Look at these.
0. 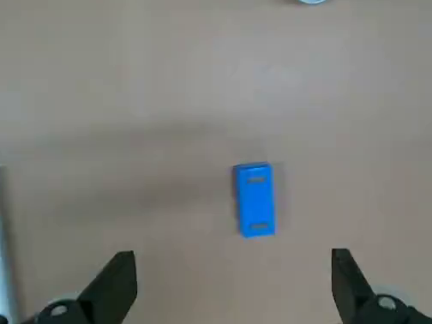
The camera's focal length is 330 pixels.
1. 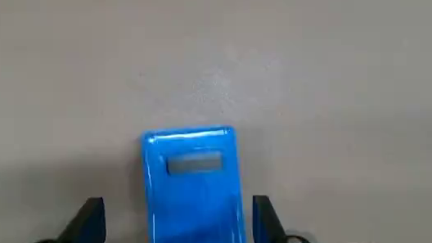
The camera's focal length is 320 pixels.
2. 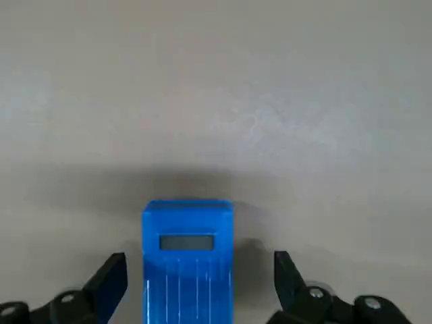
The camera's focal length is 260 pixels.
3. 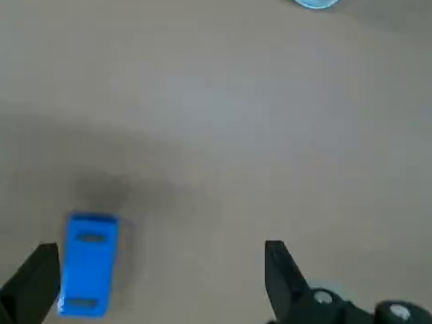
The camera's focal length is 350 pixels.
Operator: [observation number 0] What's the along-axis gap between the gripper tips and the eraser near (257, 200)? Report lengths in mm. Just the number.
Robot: 338
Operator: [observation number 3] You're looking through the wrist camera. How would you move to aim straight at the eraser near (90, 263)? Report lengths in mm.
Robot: 96 to the left / 128 down
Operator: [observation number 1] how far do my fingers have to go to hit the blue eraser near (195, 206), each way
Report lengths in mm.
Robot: 7 to the right / 4 down / 6 forward
